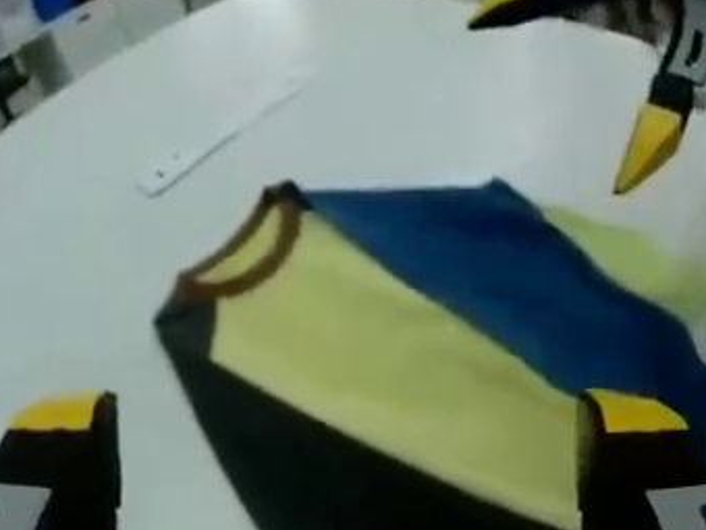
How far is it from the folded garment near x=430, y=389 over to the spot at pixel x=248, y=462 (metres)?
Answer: roughly 0.13 m
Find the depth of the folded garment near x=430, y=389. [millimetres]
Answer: roughly 282 mm
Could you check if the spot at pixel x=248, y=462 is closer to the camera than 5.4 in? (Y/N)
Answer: N
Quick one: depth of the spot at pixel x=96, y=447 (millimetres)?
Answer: roughly 79 mm
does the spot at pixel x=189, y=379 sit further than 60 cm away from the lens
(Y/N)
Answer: N
